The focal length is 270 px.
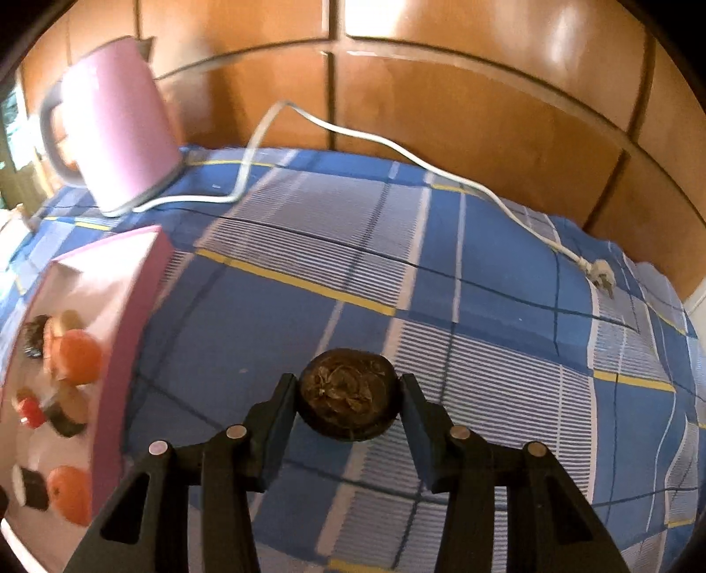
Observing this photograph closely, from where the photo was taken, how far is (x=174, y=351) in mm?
151

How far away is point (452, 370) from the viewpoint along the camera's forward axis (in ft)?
0.51

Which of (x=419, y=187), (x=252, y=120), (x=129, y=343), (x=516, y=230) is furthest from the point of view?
(x=252, y=120)

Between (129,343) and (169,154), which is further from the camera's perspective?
(169,154)

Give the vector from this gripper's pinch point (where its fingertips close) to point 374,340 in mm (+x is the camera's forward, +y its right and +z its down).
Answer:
(37, 16, -16)

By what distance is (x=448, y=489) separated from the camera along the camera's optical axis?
2.43 inches

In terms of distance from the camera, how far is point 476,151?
0.873ft

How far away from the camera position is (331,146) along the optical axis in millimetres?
323

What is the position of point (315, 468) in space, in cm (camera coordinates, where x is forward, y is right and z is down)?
(12.1, -1.6, 8.3)

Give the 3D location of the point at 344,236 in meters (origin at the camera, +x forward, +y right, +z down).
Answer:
(0.219, -0.002, -0.059)

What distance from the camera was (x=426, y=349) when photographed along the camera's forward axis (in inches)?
6.45

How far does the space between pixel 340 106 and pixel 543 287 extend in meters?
0.31

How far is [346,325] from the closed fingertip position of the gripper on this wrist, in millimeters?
50

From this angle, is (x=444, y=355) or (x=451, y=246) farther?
(x=451, y=246)

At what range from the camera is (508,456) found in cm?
6.4

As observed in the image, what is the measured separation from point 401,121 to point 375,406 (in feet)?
1.05

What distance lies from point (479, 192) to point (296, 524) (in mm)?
318

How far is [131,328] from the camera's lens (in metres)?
0.14

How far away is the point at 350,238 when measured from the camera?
0.22 m

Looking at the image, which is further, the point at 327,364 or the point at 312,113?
the point at 312,113

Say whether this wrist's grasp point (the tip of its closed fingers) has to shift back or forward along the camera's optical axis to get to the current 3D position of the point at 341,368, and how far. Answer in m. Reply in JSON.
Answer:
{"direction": "back", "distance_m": 0.020}

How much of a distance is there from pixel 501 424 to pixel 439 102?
32.6 centimetres

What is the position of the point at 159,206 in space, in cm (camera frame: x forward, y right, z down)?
(24.8, -22.1, -11.9)

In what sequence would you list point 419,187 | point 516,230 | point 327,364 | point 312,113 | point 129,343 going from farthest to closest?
point 312,113 → point 419,187 → point 516,230 → point 129,343 → point 327,364

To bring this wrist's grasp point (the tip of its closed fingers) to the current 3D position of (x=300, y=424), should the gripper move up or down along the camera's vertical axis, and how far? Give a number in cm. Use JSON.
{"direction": "down", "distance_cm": 2.6}

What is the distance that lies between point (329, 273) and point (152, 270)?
5.44 inches

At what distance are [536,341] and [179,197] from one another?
37.0cm
